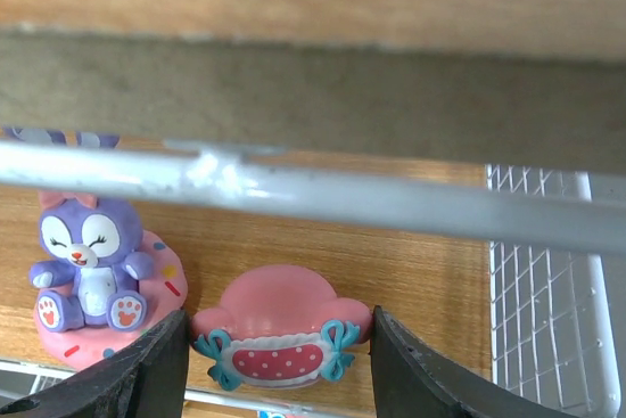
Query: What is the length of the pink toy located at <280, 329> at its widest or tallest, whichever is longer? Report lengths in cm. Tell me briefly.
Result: About 5.5 centimetres.
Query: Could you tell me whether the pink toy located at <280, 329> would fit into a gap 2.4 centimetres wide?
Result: no
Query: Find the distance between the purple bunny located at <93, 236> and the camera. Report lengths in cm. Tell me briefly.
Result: Estimated at 16.0 centimetres.
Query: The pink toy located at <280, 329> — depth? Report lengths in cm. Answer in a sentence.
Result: It's about 13.1 centimetres away.
